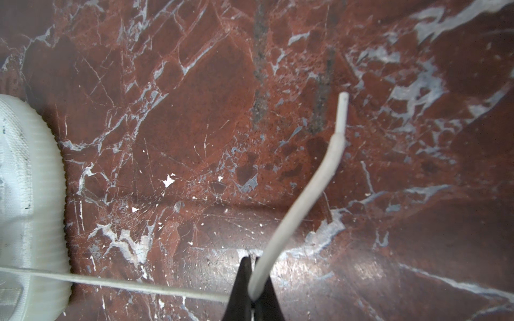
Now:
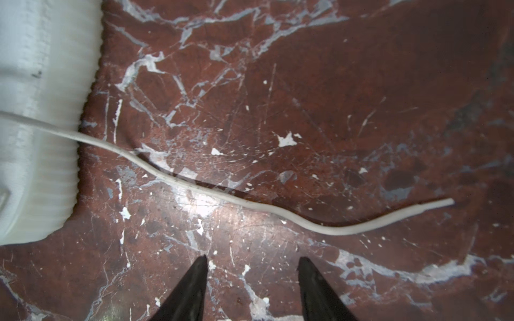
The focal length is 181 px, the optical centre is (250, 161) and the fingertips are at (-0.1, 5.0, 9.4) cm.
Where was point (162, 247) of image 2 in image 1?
[127, 300]
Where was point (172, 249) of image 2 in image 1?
[133, 299]
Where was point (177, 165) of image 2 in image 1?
[118, 229]
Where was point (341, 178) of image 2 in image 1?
[210, 190]
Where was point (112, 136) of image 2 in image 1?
[81, 226]
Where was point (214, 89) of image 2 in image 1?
[121, 169]
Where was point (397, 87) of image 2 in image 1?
[211, 115]
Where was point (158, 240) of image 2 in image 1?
[123, 295]
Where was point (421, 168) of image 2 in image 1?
[254, 158]
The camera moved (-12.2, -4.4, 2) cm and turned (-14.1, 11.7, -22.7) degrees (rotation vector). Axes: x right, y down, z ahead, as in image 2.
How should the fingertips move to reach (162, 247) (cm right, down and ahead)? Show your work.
In image 1: (127, 300)
Lens distortion: small
Corrected for the turn = (127, 300) rotated by (14.1, -11.7, 22.7) degrees = (43, 194)
Shift in x = 43 - 162 = -119 px
Pixels from centre = 43 - 250 = -207 px
Depth = (focal length * move right - pixels from centre * move ahead) / shift = (181 * (-12.2) - (-207) * 2) / (-119) = (-2208.2 - (-414)) / (-119) = -1794.2 / (-119) = 15.1 cm
Right of the camera ≈ -7.3 cm
Down from the camera ≈ 6.7 cm
From the fingertips = (right, down, depth) - fingertips = (-7.3, 6.7, 15.1) - (-0.1, 5.0, 9.4) = (-7.2, 1.7, 5.7) cm
Between the fingers? no
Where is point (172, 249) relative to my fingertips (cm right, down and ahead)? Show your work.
In image 1: (133, 299)
Lens distortion: small
Corrected for the turn = (133, 299) rotated by (14.1, -11.7, 22.7) degrees = (50, 195)
Shift in x = 50 - 172 = -122 px
Pixels from centre = 50 - 250 = -200 px
Depth = (focal length * move right - pixels from centre * move ahead) / shift = (181 * (-12.2) - (-200) * 2) / (-122) = (-2208.2 - (-400)) / (-122) = -1808.2 / (-122) = 14.8 cm
Right of the camera ≈ -6.4 cm
Down from the camera ≈ 6.7 cm
From the fingertips = (right, down, depth) - fingertips = (-6.4, 6.7, 14.8) - (-0.1, 5.0, 9.4) = (-6.3, 1.7, 5.4) cm
Between the fingers? no
